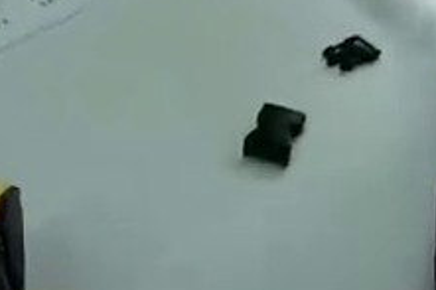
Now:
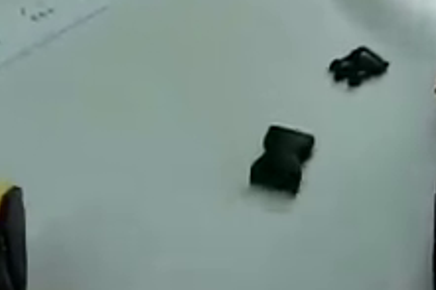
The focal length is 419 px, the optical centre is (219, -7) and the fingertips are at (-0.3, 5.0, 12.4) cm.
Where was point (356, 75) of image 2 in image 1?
[348, 61]
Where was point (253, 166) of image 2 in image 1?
[246, 140]
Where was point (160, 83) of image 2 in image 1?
[162, 65]
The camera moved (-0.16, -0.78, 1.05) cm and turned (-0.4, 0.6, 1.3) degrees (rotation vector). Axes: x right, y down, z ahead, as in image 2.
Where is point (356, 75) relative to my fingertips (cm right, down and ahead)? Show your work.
Match in image 1: (348, 61)
Lens distortion: too large to triangulate
Depth ≈ 19.9 cm
Right of the camera ≈ 6.8 cm
Down from the camera ≈ 4.1 cm
Offset = (right, down, depth) - fingertips = (6.8, 4.1, 19.9) - (-0.3, 5.0, 12.4) = (7.1, -0.9, 7.5) cm
Between the fingers? no
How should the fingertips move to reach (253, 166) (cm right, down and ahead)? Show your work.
Match in image 1: (246, 140)
Lens distortion: too large to triangulate
Depth ≈ 14.5 cm
Right of the camera ≈ 1.2 cm
Down from the camera ≈ 6.4 cm
Offset = (right, down, depth) - fingertips = (1.2, 6.4, 14.5) - (-0.3, 5.0, 12.4) = (1.5, 1.4, 2.1) cm
Between the fingers? no
